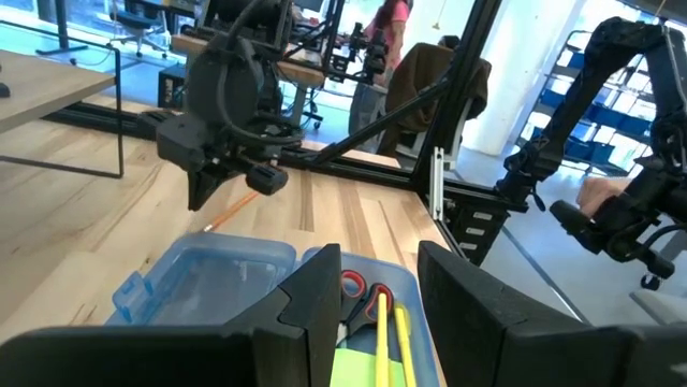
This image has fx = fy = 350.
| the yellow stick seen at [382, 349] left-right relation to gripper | right |
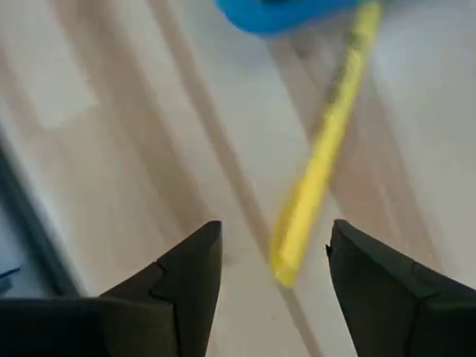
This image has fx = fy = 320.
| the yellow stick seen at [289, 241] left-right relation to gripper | right |
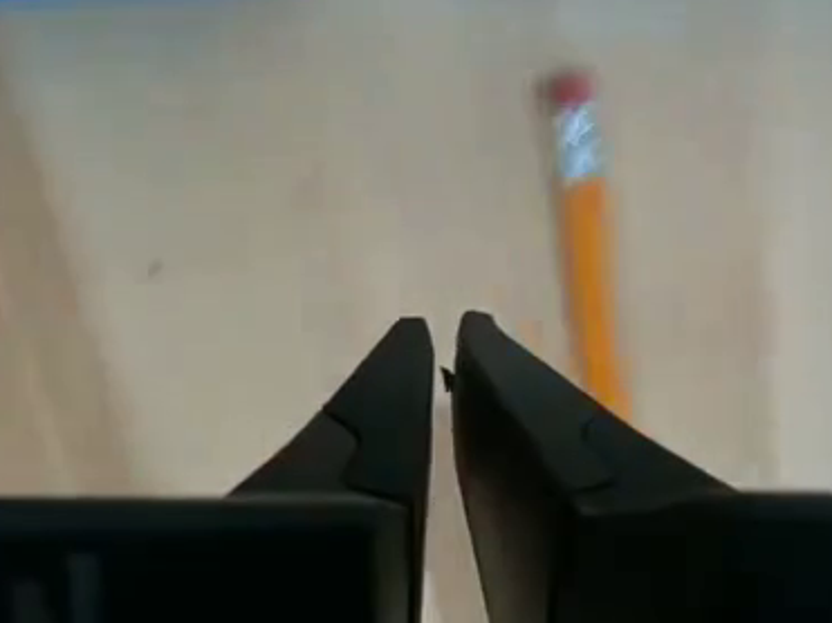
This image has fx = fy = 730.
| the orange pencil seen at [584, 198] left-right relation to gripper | right |
